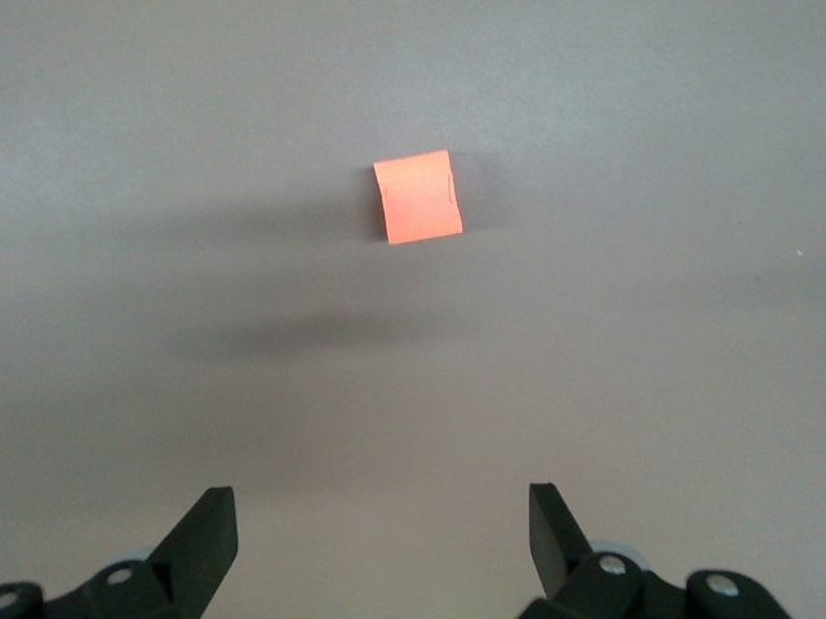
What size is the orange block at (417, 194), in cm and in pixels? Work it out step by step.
Real size: about 6.6 cm
Endpoints: (410, 156), (426, 238)
Size in the image = sqrt((426 - 410)^2 + (238 - 156)^2) = 84 px
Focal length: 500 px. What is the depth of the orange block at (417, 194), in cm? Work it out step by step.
Distance = focal length * real size / size in the image = 500 * 6.6 / 84 = 39.3 cm
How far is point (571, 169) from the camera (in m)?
0.429
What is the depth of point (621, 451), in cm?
51.2
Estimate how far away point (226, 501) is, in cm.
14.4
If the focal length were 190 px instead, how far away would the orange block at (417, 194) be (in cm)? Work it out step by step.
Distance = focal length * real size / size in the image = 190 * 6.6 / 84 = 14.9 cm
